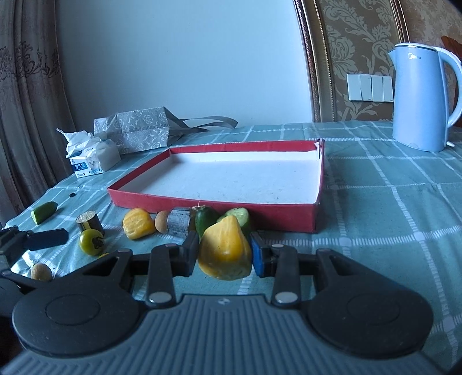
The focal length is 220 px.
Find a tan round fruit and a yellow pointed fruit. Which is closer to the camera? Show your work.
Tan round fruit: at (161, 218), depth ≈ 24.1 cm
Yellow pointed fruit: at (225, 253), depth ≈ 11.5 cm
Compare the depths: 11.5 < 24.1
Answer: yellow pointed fruit
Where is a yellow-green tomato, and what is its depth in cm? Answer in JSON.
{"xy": [92, 240], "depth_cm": 21.7}
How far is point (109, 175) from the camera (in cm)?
49.1
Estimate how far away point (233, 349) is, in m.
0.038
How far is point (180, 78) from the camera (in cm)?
78.0
